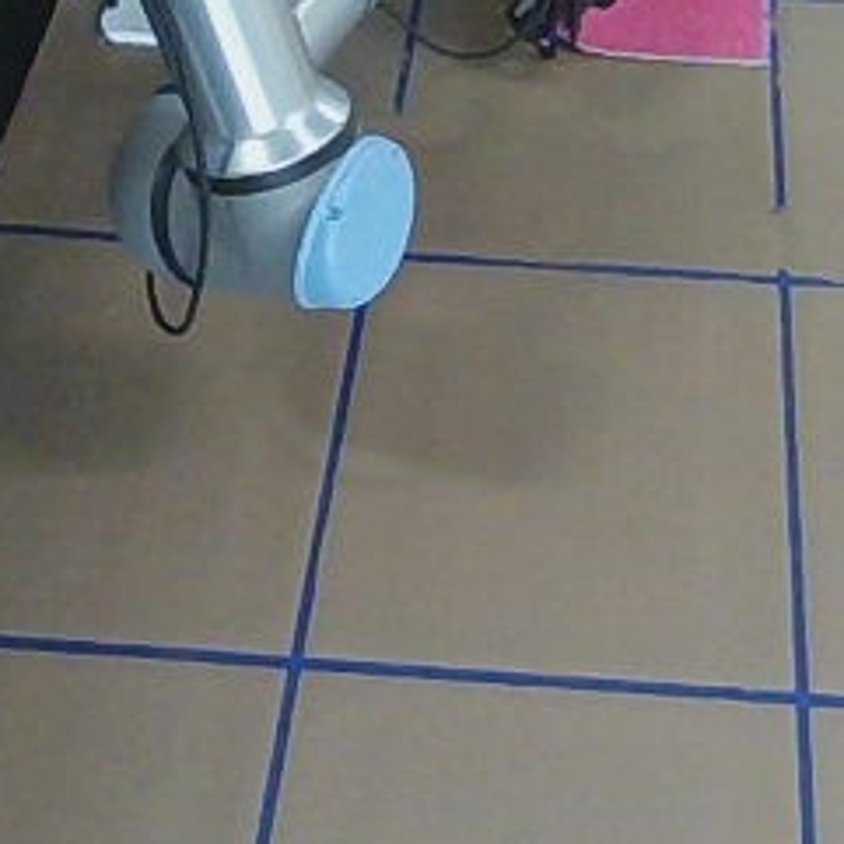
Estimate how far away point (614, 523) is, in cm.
108.9
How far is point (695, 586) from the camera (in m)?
1.06
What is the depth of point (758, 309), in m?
1.22
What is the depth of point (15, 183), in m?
1.30
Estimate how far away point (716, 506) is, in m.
1.10
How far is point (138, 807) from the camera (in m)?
0.96
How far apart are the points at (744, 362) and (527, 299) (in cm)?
21.2
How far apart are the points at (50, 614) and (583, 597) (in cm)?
43.2
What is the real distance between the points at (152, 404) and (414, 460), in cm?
24.6
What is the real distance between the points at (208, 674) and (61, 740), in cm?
11.7
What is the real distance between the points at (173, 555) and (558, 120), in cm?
58.8
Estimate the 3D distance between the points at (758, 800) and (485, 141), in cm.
69.4
